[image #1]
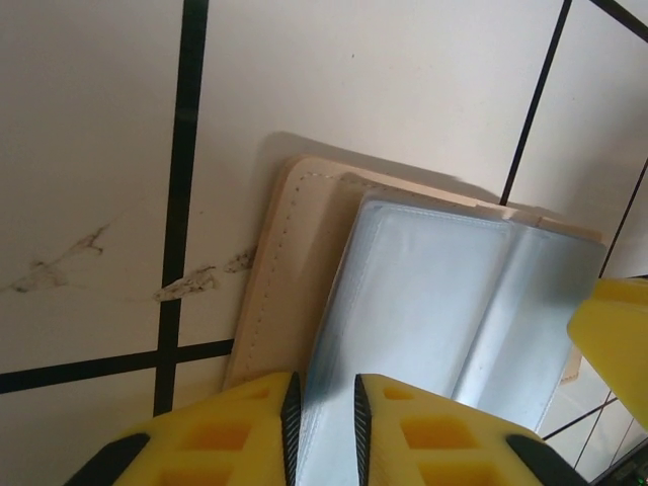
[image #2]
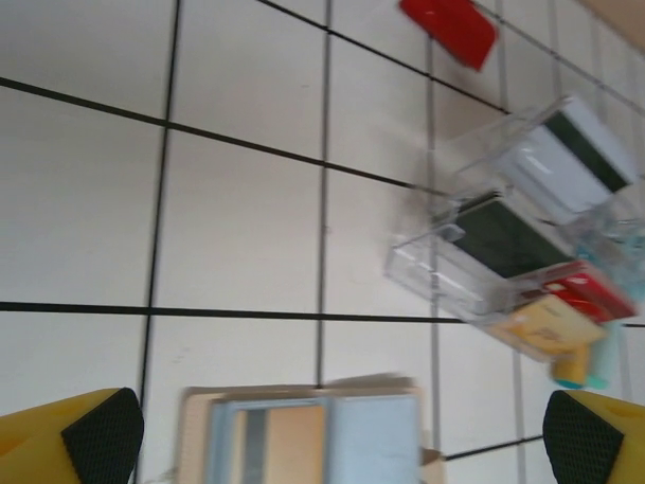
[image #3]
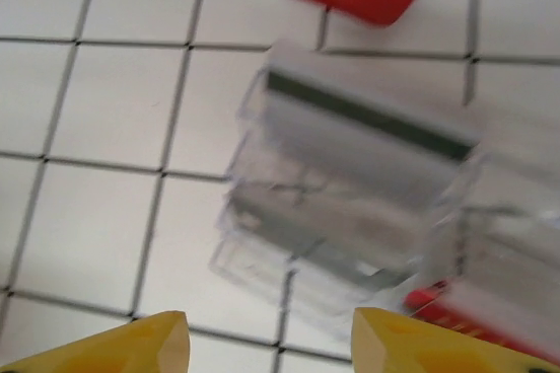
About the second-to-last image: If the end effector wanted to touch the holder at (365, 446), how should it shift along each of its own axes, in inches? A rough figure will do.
Approximately 1 inch to the right, 6 inches down and 4 inches forward.
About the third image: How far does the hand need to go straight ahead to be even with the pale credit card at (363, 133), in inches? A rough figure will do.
Something like 3 inches.
